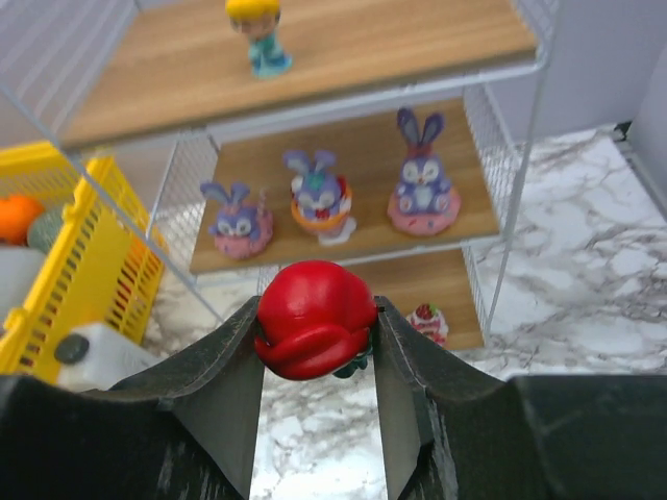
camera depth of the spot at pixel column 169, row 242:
0.783 m.
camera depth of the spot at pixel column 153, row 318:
0.689 m.
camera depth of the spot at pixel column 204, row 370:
0.083 m.
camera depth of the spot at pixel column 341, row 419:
0.530 m.
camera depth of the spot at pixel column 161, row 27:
0.333 m.
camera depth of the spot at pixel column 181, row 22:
0.331 m.
